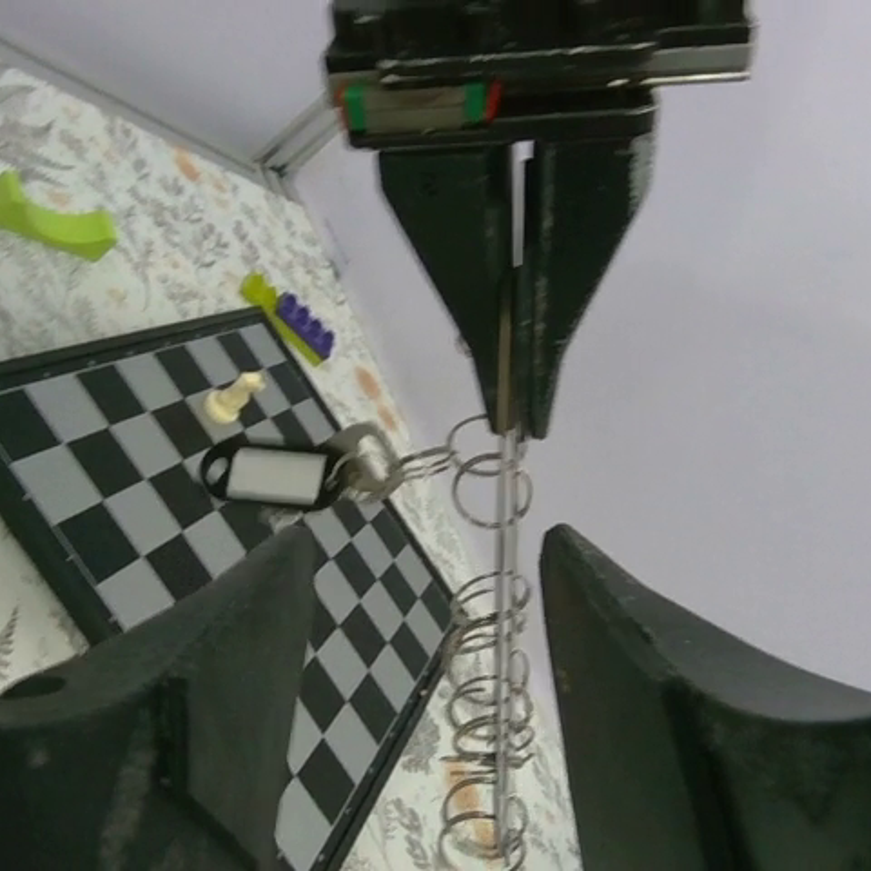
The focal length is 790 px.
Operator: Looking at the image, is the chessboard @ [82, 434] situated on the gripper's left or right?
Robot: Left
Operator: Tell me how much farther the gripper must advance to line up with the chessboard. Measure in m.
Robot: About 0.189 m
